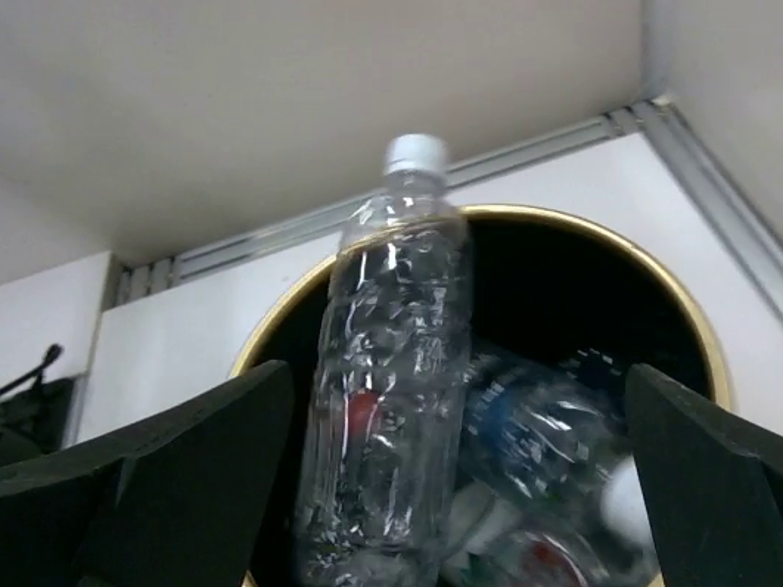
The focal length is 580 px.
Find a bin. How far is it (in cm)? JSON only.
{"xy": [565, 286], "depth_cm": 32.7}
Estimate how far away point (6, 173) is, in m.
0.652
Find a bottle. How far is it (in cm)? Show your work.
Position in the image: (540, 441)
Endpoints: (514, 504), (563, 373)
Span in the image = √((563 - 514)² + (504 - 373)²) = 140 px
True span ≈ 8.3 cm
Depth = focal length × true span / span in the image = 580 × 8.3 / 140 = 34.4 cm
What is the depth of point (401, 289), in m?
0.234
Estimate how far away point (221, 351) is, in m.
0.635
